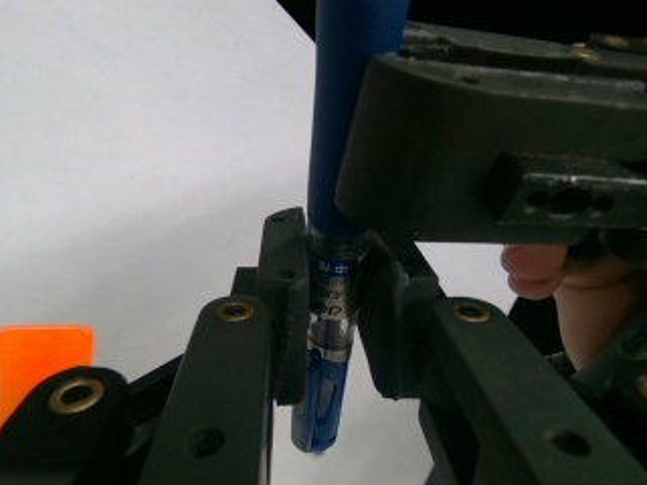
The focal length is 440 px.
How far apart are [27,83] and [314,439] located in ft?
0.954

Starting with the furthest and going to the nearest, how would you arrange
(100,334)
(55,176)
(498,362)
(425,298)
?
(55,176), (100,334), (425,298), (498,362)

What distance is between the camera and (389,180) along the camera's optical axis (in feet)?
0.206

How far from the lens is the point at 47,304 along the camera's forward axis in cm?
21.1

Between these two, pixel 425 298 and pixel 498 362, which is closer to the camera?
pixel 498 362

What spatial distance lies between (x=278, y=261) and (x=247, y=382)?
3.4 centimetres

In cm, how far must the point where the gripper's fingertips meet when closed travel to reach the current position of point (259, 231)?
21.3

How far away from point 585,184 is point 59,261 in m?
0.241

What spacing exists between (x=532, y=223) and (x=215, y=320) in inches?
2.00

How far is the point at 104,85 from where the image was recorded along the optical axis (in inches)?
12.16

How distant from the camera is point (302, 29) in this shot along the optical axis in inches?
21.25

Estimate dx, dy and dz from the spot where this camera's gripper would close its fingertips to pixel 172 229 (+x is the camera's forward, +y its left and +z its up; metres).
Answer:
(0.165, 0.100, 0.010)

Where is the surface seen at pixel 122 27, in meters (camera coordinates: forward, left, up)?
(0.355, 0.168, 0.179)

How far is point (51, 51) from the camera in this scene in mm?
298

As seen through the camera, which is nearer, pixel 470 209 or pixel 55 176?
pixel 470 209

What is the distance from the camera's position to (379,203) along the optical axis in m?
0.065

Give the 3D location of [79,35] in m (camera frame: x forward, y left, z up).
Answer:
(0.323, 0.186, 0.158)

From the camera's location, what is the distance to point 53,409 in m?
0.054

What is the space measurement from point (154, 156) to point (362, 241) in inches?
9.95

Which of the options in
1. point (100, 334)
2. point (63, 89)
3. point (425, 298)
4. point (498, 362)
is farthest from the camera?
point (63, 89)

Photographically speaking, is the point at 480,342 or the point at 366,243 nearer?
the point at 480,342

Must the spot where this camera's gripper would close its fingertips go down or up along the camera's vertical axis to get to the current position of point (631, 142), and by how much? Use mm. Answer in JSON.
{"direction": "up", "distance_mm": 16}

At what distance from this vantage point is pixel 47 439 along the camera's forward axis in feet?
0.160

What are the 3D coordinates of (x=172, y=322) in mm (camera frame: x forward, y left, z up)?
(244, 85, -45)

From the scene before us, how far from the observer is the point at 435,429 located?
0.241ft

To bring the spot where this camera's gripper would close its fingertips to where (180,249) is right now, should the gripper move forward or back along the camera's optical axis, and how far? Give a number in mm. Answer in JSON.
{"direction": "forward", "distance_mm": 161}
